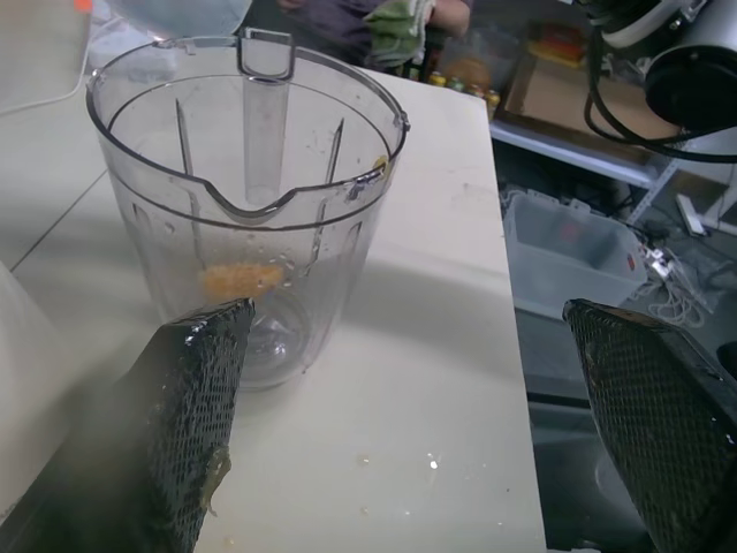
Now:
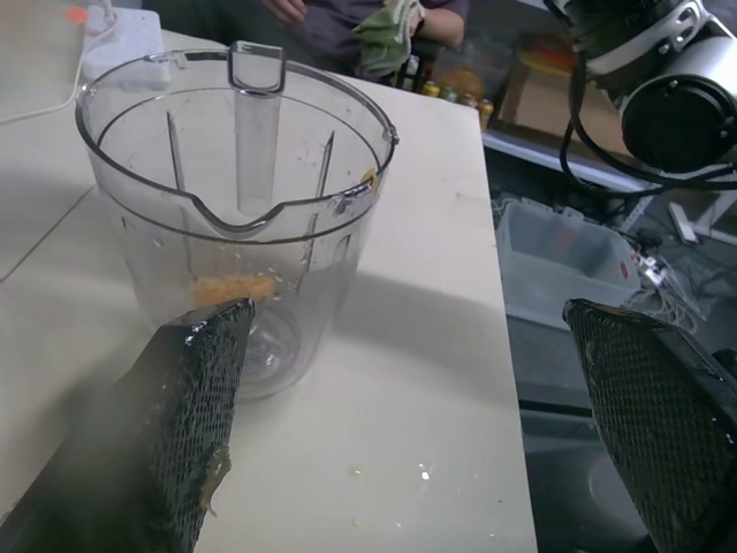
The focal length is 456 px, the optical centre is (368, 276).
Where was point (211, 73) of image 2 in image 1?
[220, 59]
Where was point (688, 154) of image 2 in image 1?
moved
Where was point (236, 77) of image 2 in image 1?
[245, 64]
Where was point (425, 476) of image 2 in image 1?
[433, 465]
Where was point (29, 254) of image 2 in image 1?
[38, 243]
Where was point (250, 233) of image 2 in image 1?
[262, 219]
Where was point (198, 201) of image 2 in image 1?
[210, 185]
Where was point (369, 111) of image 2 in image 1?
[379, 97]
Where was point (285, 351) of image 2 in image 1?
[293, 340]
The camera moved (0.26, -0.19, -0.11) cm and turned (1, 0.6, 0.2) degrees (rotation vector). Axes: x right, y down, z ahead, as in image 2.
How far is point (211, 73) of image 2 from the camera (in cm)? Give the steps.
In image 1: (220, 59)
Lens distortion: small
With the camera's turn undone = (220, 59) rotated by (-1, -0.6, -0.2) degrees = (215, 68)
Parallax in y = 68 - 73 = -5 px, too small to triangulate
Depth: about 22.8 cm
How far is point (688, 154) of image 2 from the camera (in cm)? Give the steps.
In image 1: it moved, so can't triangulate
Depth: about 26.6 cm
